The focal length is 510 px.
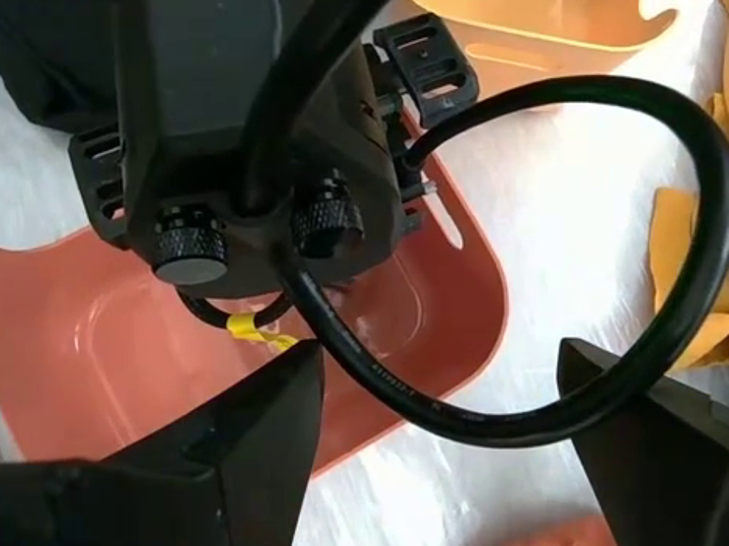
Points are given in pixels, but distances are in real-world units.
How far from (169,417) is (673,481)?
350 millimetres

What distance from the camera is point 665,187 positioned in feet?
1.297

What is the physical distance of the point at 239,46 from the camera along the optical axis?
0.292 feet

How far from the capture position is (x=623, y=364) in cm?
7.5

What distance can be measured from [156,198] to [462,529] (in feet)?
1.116

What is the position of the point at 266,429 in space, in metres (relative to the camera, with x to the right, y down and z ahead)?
(-0.014, 0.022, 0.072)

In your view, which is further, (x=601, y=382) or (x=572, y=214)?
(x=572, y=214)

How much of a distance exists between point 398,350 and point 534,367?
10.4cm

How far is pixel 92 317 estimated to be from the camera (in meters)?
0.364

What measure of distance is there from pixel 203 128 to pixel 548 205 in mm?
352

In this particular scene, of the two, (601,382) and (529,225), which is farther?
(529,225)

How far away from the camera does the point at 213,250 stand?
4.10 inches

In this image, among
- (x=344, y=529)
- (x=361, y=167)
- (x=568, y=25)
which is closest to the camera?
(x=361, y=167)

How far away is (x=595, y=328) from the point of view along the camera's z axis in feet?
1.241

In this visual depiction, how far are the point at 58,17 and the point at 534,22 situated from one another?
36.5 centimetres

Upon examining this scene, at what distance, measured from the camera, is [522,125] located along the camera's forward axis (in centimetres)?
40.3

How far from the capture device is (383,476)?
0.359m

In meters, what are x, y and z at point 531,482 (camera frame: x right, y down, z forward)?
(0.122, 0.153, 0.360)

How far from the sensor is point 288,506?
0.083 metres

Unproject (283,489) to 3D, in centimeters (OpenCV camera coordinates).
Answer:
(-1.3, 3.4, 8.1)

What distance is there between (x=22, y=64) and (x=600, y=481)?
0.429 metres

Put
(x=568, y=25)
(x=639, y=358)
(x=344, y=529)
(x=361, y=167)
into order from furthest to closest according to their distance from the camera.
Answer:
(x=568, y=25) > (x=344, y=529) > (x=361, y=167) > (x=639, y=358)

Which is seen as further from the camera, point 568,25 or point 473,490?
point 568,25
